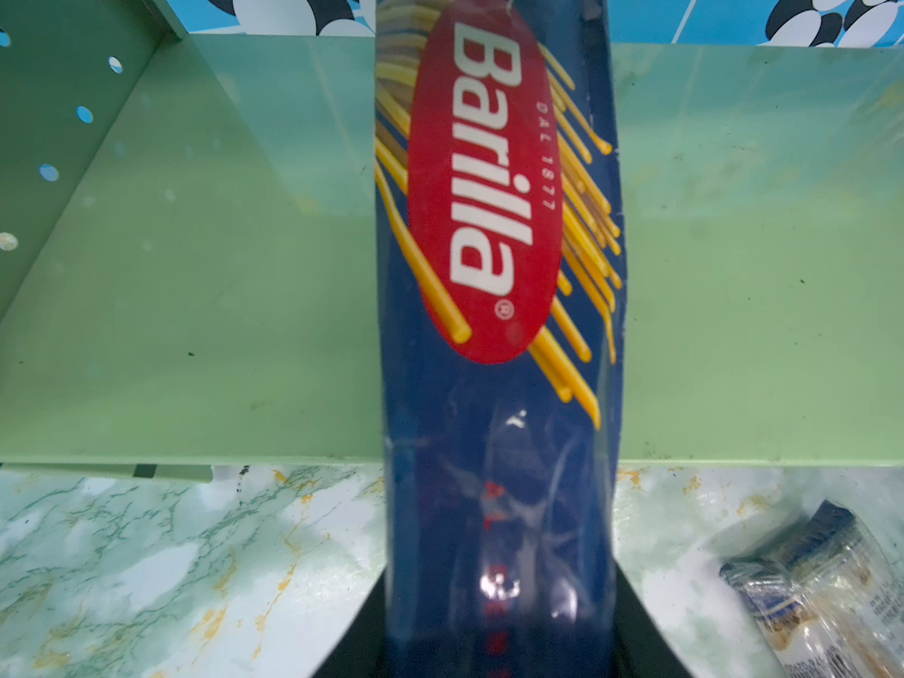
In a straight line, how far is the Barilla pack located at (497, 173) from the fingertips?
1: 0.080 m 2: 0.038 m
1
